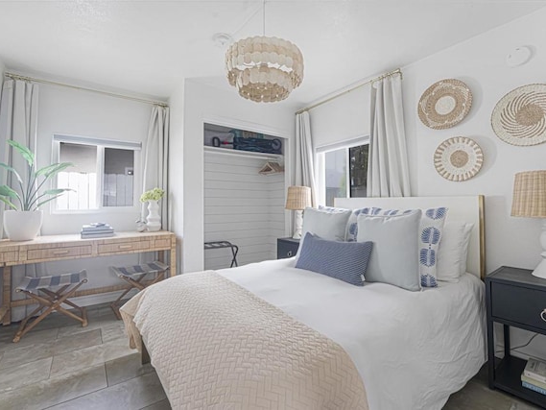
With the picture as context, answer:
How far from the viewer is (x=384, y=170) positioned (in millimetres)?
2847

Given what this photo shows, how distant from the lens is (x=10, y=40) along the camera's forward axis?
2.45 m

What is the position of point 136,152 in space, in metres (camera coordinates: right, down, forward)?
(-1.78, -0.69, 3.70)

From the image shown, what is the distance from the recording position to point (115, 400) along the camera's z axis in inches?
67.5

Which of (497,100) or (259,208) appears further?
(259,208)

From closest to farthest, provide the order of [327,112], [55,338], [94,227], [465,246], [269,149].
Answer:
[465,246] < [55,338] < [94,227] < [327,112] < [269,149]

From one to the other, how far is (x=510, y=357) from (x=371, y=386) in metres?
1.73

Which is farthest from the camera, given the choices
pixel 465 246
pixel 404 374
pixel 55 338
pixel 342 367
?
pixel 55 338

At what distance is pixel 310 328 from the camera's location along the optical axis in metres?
1.18

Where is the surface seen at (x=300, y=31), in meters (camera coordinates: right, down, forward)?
(0.23, -1.41, 2.24)

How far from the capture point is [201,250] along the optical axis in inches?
127

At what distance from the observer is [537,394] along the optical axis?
1.62 meters

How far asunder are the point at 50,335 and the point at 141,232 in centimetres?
125

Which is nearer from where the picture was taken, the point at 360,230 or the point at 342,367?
the point at 342,367

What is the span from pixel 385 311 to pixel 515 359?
151 centimetres

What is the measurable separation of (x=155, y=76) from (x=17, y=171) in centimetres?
170

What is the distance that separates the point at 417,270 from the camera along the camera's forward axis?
5.67ft

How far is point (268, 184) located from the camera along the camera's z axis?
4.79m

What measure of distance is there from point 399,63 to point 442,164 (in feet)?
3.61

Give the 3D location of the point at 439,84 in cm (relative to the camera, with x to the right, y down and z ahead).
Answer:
(151, -109, 248)

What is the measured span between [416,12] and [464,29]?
1.66 ft

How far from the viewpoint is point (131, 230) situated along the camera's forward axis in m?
3.58

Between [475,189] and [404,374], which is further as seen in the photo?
[475,189]
